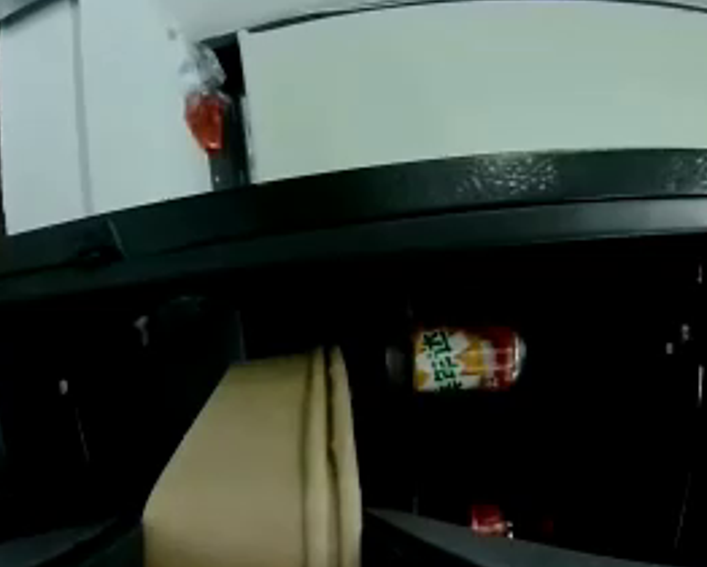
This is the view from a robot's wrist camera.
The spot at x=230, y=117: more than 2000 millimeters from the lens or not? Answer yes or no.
No

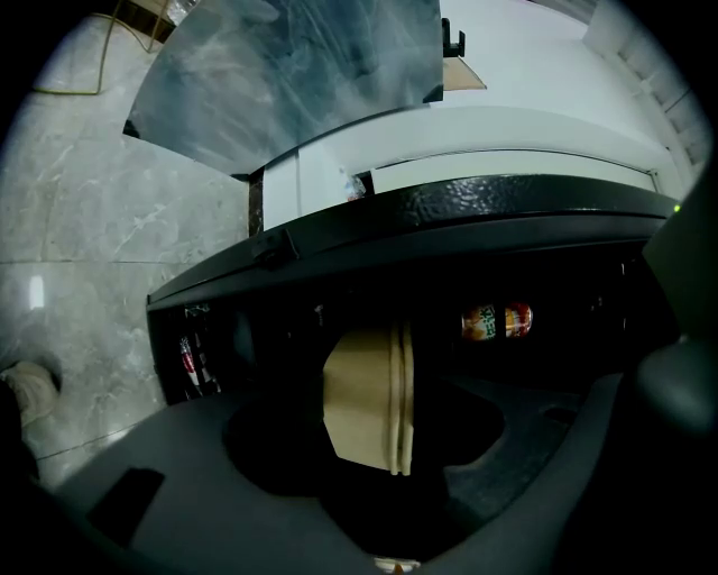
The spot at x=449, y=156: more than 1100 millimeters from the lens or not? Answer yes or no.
No

